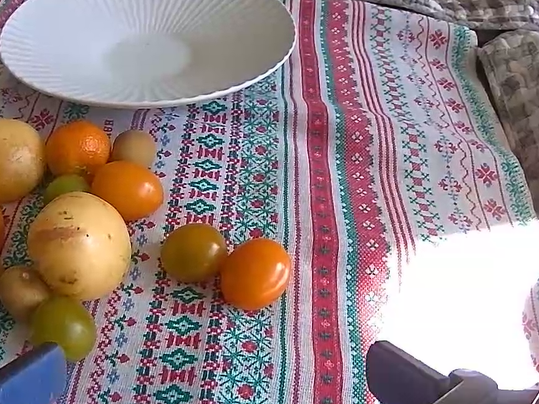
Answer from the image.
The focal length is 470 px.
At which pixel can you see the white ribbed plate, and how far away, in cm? (70, 20), 32 cm
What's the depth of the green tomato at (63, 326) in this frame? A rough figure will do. 19 cm.
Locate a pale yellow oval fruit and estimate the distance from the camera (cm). (80, 245), 19 cm
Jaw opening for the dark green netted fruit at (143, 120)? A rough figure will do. I'd need a view that shows the dark green netted fruit, and this one doesn't.
